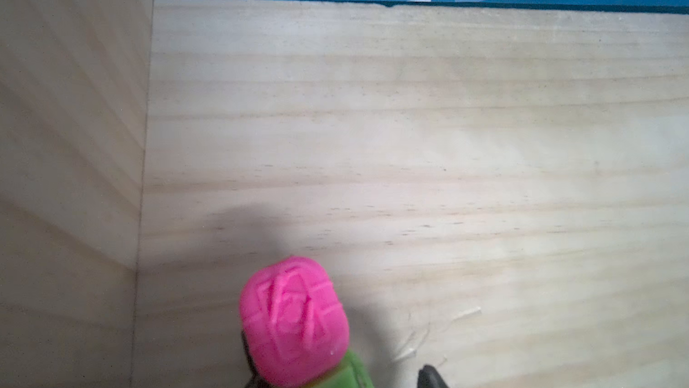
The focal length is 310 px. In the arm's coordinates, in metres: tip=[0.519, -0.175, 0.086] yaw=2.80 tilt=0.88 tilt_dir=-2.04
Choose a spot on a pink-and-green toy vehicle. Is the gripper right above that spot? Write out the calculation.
Pink-and-green toy vehicle: pixel (295, 321)
Where the gripper would land: (340, 384)
Gap right in the image ≈ -0.015 m
Gap up in the image ≈ 0.016 m
Image right, in the arm's axes = (cos(yaw), sin(yaw)) = (cos(2.80), sin(2.80)) = (-0.942, 0.335)
Image up, in the arm's axes = (-sin(yaw), cos(yaw)) = (-0.335, -0.942)
Move = gap right × image right + gap up × image up = -0.015 × (-0.942, 0.335) + 0.016 × (-0.335, -0.942) = (0.009, -0.020) m
New position = tip + move = (0.519, -0.175) + (0.009, -0.020) = (0.528, -0.195) m
Length of the move = √(0.009² + (-0.020)²) = 0.022 m
Lined up (within 0.02 m)? 0.022 ≥ 0.02, so no
